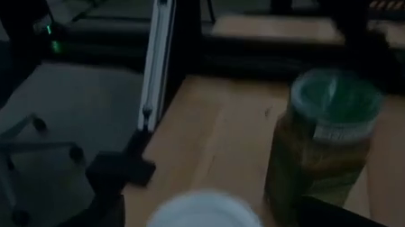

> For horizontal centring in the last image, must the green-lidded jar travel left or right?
left
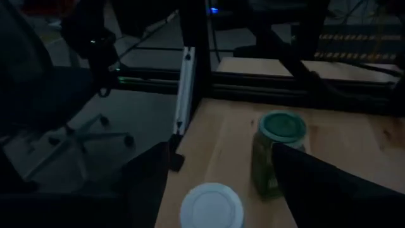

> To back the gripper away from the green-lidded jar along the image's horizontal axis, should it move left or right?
left
